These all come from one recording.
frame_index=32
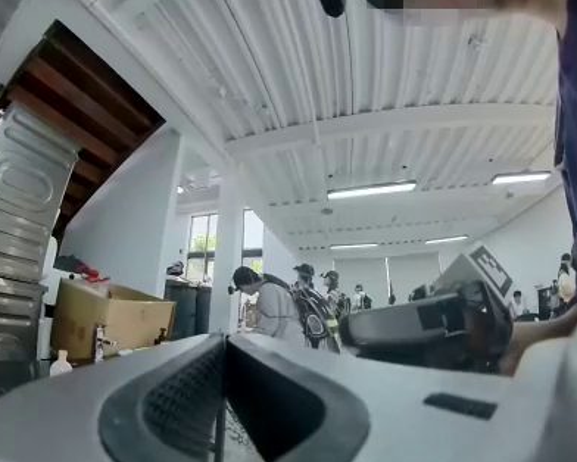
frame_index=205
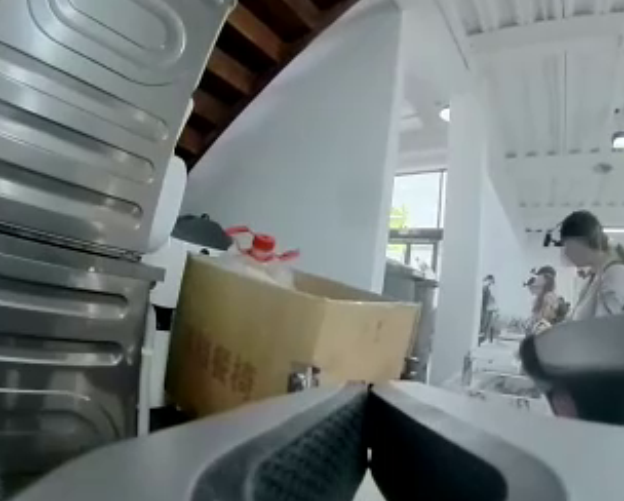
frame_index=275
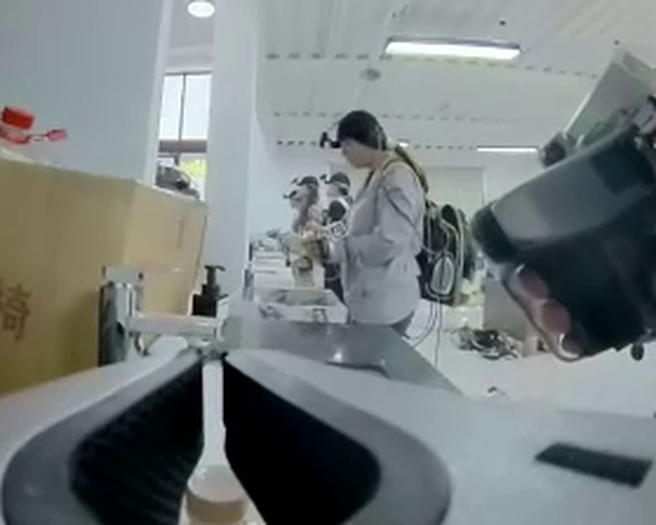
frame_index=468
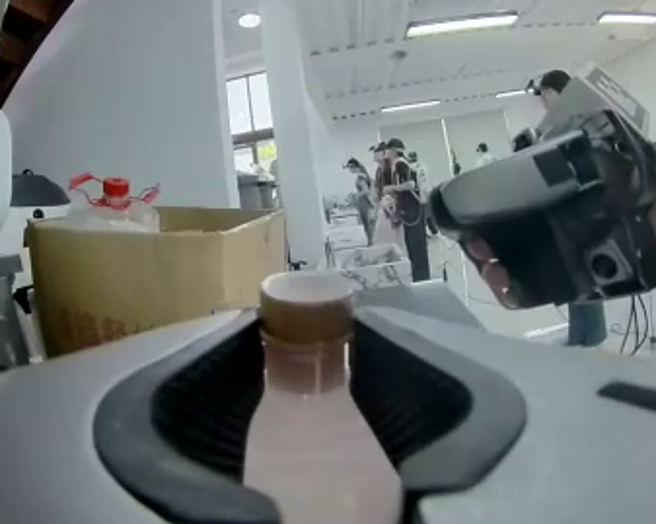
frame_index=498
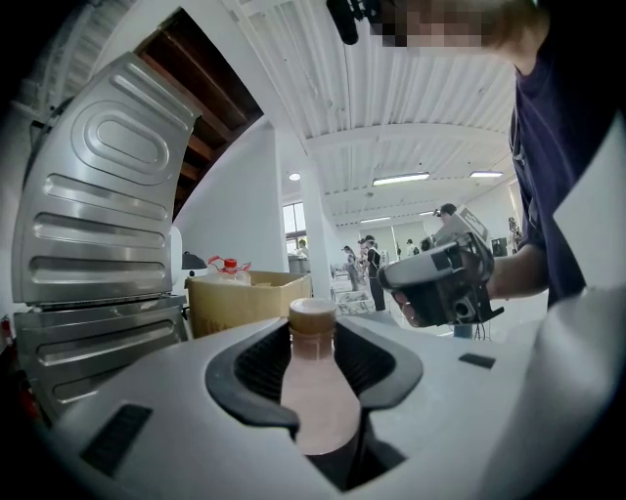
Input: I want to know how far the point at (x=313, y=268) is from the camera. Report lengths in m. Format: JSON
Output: {"result_m": 1.97}
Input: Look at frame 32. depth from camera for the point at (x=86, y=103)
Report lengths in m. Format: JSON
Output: {"result_m": 1.16}
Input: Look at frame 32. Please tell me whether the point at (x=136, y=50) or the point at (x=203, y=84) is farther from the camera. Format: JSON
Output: {"result": "point at (x=203, y=84)"}
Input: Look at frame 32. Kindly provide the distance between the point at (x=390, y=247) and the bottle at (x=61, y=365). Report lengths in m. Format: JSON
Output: {"result_m": 5.46}
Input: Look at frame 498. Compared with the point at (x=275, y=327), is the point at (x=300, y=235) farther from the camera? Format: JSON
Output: {"result": true}
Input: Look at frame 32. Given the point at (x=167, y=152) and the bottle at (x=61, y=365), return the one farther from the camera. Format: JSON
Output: {"result": "point at (x=167, y=152)"}
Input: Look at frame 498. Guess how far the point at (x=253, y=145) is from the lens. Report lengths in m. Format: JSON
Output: {"result_m": 1.34}
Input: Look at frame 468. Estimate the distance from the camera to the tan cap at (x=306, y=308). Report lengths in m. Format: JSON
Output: {"result_m": 0.11}
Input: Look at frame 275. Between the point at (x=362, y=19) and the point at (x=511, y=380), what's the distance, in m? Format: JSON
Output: {"result_m": 3.37}
